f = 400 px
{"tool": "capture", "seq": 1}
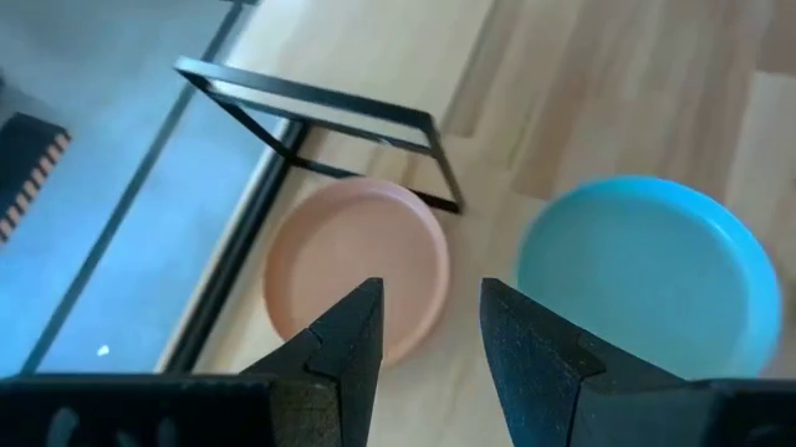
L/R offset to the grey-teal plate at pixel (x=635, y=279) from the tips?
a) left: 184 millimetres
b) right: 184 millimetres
b

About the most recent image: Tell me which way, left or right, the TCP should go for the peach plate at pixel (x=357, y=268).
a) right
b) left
b

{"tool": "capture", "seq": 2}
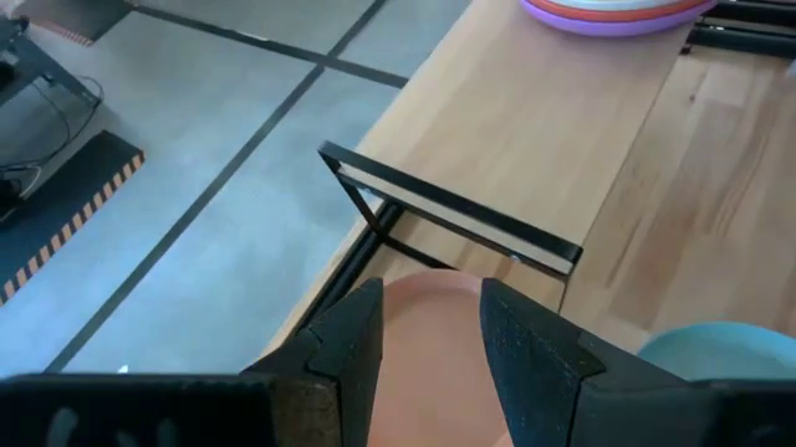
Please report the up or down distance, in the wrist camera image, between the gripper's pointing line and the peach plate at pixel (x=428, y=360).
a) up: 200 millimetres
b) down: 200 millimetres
b

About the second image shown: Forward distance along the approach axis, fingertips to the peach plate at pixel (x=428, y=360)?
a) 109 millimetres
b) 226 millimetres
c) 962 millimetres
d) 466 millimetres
b

